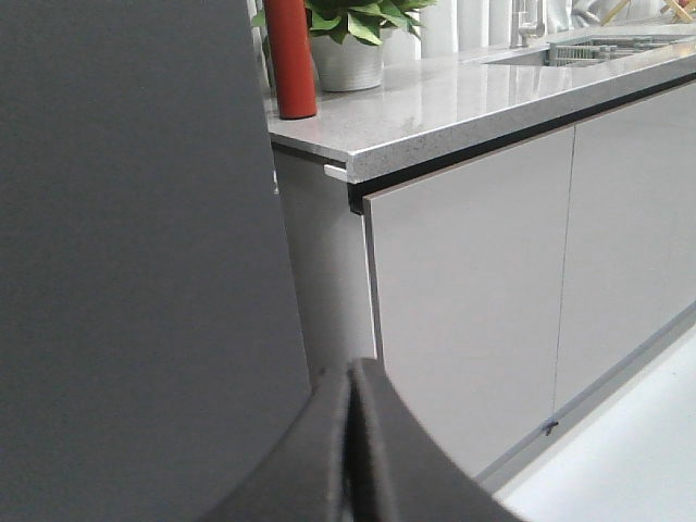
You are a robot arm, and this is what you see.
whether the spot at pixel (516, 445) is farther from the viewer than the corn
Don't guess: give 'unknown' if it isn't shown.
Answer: unknown
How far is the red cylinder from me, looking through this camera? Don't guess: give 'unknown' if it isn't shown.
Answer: approximately 33.5 inches
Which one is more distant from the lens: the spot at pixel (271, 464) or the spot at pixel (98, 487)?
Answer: the spot at pixel (98, 487)
